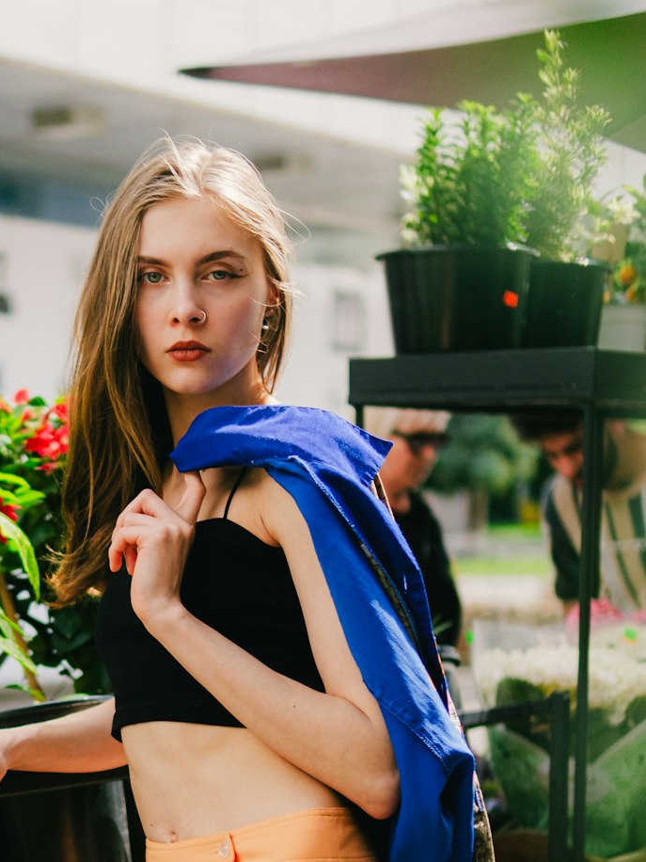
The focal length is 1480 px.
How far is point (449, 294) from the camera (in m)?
3.129
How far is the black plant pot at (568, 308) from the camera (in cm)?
313.9
